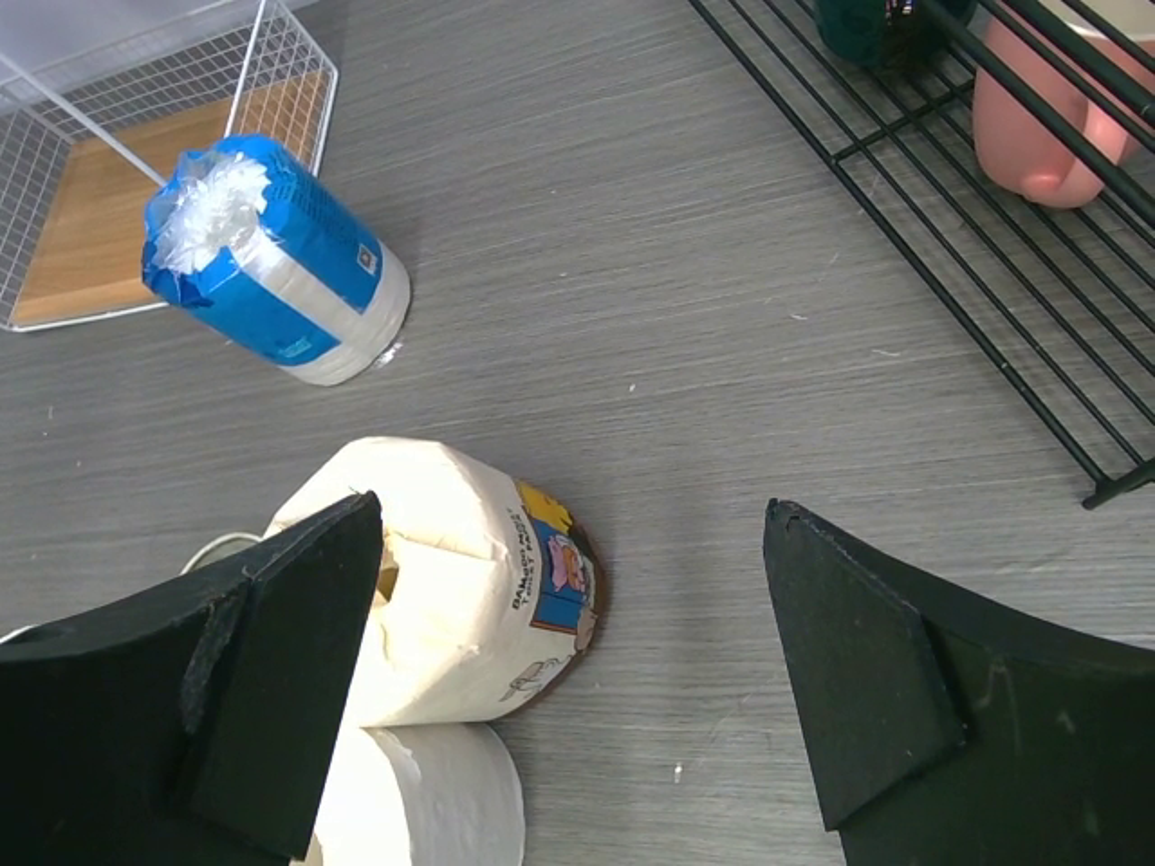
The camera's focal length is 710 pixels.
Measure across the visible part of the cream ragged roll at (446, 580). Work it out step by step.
Actual span ≈ 13.5 cm
Edges: (388, 439), (501, 715)
Apparent span = √((501 - 388)² + (715 - 439)²) = 298 px
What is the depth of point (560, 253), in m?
0.437
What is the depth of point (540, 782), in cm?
34.0
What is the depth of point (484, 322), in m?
0.440
